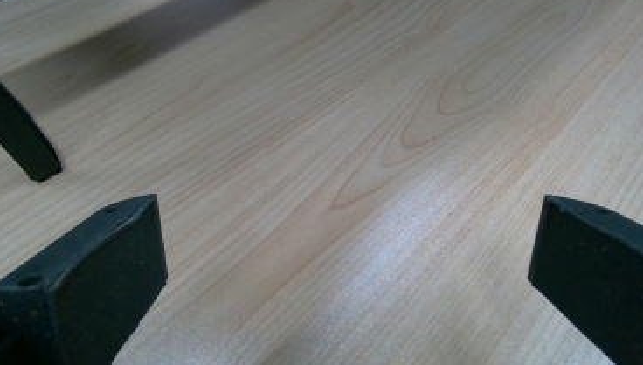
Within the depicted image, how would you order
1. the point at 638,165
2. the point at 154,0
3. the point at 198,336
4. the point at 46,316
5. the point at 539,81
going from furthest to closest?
the point at 154,0
the point at 539,81
the point at 638,165
the point at 198,336
the point at 46,316

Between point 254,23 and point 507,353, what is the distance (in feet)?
1.155

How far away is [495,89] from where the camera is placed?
266mm

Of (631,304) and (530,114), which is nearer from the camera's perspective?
(631,304)

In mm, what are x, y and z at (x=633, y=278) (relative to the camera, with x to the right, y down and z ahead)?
(56, 17, 70)

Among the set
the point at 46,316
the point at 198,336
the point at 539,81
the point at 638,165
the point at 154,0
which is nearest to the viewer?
the point at 46,316

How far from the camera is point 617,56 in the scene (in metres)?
0.279

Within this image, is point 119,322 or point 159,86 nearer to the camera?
point 119,322

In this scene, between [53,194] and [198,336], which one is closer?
[198,336]

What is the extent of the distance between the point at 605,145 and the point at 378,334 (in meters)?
0.172

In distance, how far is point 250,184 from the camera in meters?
0.226

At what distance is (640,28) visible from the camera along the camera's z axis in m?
0.302

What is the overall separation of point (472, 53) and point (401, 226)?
180 mm

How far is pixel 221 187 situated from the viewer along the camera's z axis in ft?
0.742

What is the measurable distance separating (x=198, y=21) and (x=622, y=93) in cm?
37.5

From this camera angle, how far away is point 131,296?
7.8 cm

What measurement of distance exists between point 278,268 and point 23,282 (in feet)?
0.432

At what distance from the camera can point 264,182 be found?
0.225 m

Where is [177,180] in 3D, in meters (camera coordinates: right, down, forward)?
(-0.090, -0.001, 0.233)

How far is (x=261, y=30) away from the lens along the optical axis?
36.7cm

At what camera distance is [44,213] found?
0.730 ft

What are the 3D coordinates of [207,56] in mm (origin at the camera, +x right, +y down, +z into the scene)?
(-104, -114, 341)

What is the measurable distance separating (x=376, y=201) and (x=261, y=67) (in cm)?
17.4
